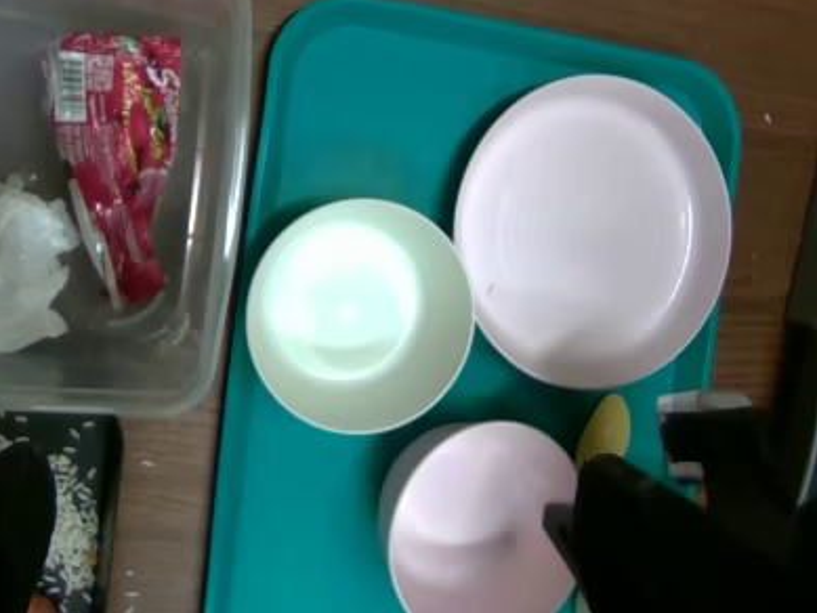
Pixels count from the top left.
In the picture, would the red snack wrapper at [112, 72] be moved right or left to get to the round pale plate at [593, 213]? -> Right
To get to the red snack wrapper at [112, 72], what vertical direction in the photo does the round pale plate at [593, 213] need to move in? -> Up
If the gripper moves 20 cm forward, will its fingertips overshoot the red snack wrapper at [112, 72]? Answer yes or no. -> No
